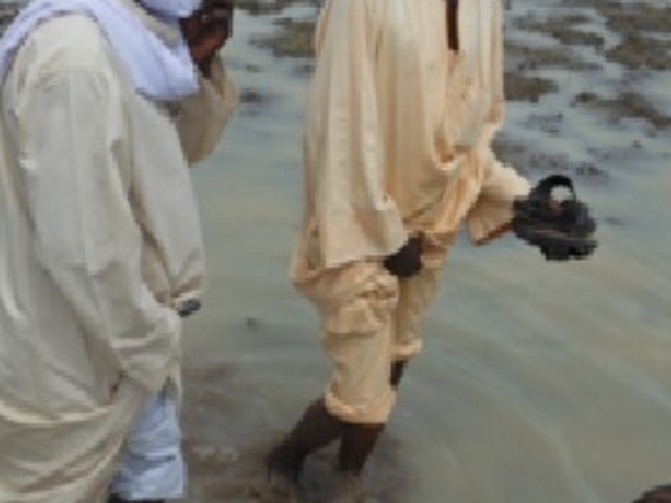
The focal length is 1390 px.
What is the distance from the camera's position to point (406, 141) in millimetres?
3237

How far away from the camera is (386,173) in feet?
10.8

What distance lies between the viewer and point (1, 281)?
2.66 meters

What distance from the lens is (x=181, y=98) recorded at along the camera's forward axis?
8.63 ft

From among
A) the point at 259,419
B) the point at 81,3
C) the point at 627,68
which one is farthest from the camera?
the point at 627,68

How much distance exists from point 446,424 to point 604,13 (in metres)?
6.03

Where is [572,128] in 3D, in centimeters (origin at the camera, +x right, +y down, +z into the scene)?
(119, -62, 703)

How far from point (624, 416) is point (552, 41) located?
4842 mm

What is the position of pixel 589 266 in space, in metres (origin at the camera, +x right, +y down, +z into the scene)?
(0.98, 0.06, 5.37)

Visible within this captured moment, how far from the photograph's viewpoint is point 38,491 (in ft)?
8.98

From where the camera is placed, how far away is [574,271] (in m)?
5.32

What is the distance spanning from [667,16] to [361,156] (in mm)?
6997

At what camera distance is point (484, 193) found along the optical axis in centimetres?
359

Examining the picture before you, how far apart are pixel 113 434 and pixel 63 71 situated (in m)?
0.75

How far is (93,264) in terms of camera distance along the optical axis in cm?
249

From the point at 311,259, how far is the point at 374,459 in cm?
90

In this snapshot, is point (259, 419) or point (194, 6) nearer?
point (194, 6)

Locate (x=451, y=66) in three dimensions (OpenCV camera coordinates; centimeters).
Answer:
(27, -44, 327)

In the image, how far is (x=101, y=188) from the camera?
8.05ft

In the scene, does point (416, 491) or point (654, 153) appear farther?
point (654, 153)

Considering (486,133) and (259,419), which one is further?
(259,419)

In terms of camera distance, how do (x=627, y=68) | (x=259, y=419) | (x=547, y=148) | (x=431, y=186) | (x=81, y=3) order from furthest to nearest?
(x=627, y=68), (x=547, y=148), (x=259, y=419), (x=431, y=186), (x=81, y=3)

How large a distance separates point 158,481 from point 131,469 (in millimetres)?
64
